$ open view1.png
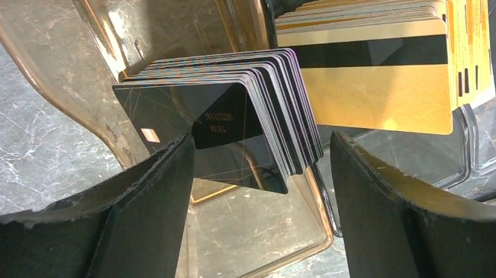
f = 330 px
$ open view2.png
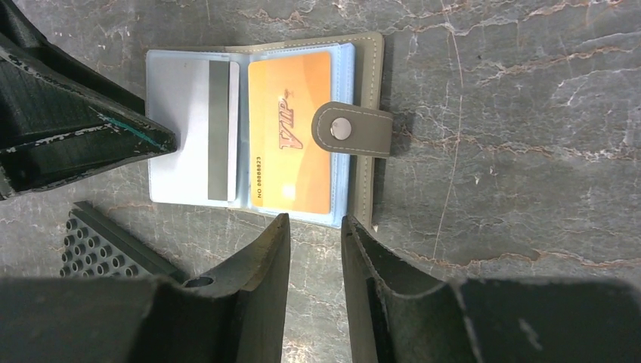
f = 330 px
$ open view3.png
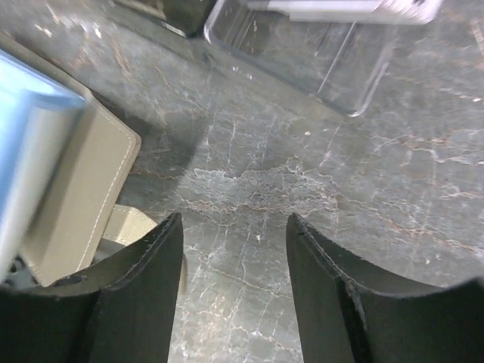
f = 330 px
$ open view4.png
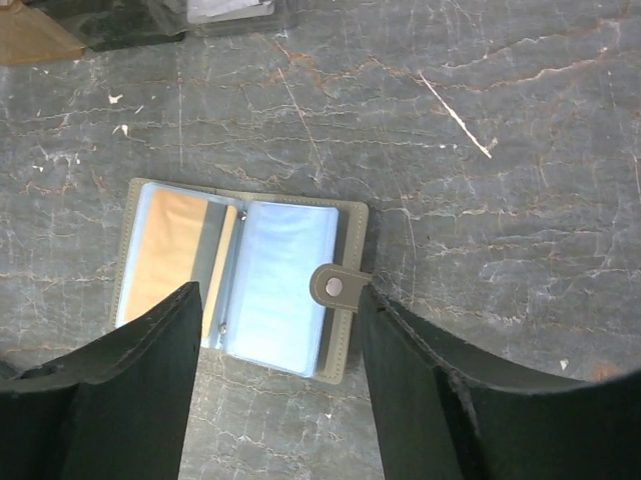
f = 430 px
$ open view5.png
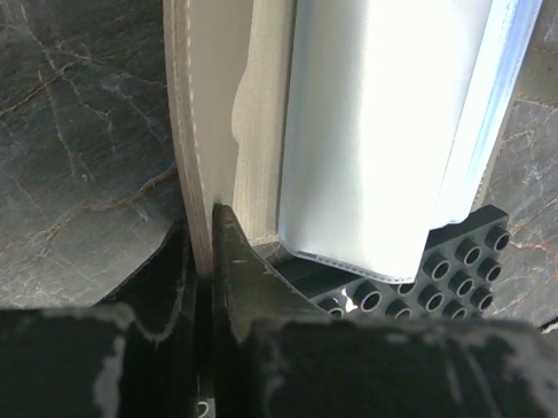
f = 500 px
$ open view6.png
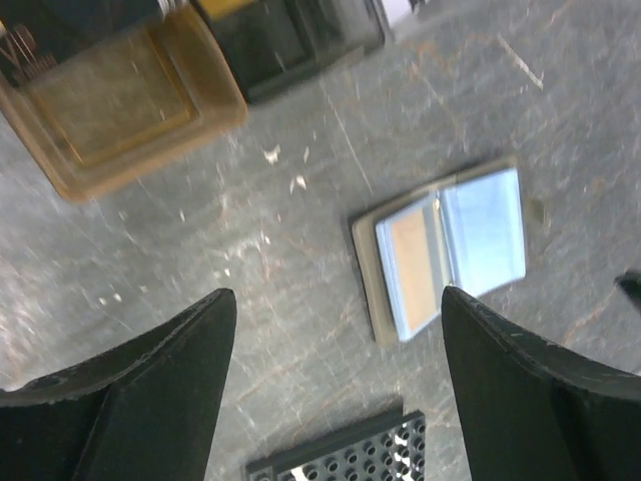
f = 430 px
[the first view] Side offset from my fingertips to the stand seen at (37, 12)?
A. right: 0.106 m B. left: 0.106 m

B

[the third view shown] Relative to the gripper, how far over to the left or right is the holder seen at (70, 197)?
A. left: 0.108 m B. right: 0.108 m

A

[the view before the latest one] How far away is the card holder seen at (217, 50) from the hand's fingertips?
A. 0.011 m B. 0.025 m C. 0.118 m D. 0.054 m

D

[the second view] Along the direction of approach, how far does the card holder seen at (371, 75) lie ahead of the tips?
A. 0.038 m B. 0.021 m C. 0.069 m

C

